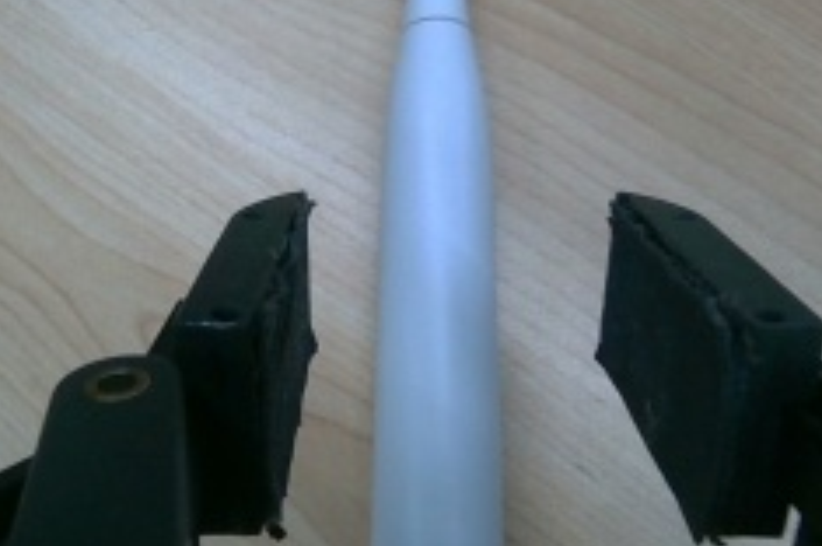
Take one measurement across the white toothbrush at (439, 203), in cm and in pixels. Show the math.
Real size ≈ 2.3 cm
Edges: (383, 203), (491, 203)
Size in pixels = 491 - 383 = 108 px
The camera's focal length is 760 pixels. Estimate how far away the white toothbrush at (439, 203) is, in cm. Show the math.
Distance from the camera = focal length × real size / size in pixels = 760 × 2.3 / 108 = 16.2 cm
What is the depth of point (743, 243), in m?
0.172
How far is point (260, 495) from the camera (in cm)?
7.5
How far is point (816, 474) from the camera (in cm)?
6.8
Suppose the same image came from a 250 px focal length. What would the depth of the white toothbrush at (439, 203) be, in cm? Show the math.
Distance from the camera = focal length × real size / size in pixels = 250 × 2.3 / 108 = 5.3 cm
